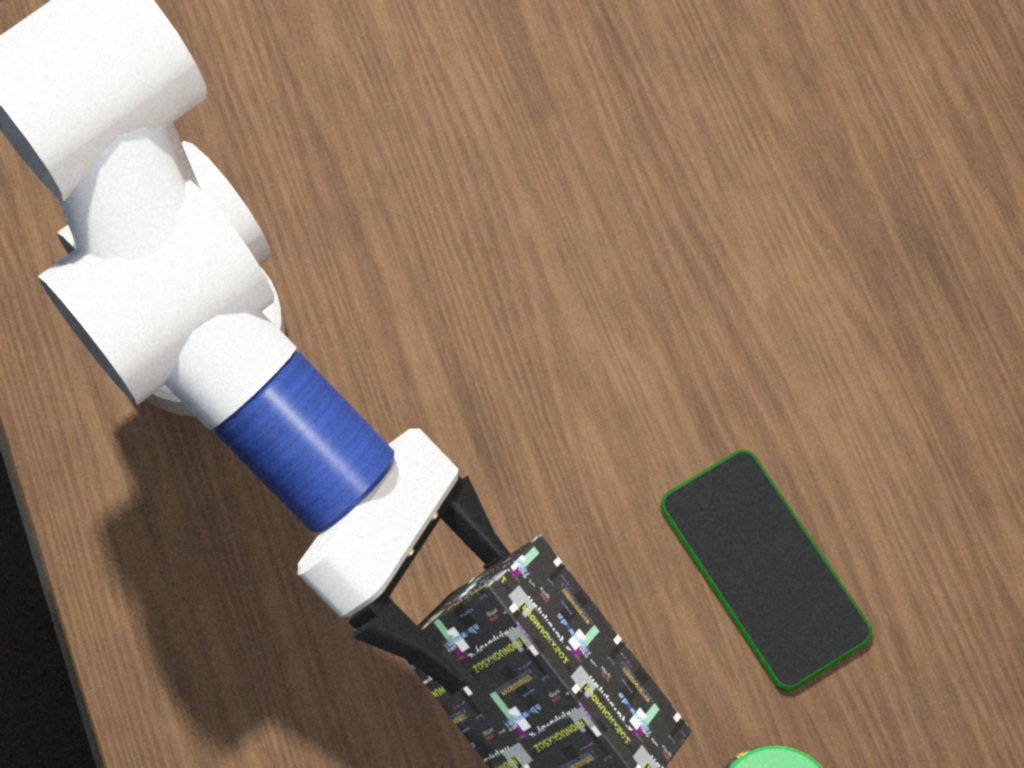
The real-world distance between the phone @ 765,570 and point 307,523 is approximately 0.3 m.
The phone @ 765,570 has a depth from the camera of 1.3 m.
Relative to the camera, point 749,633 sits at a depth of 1.3 m.
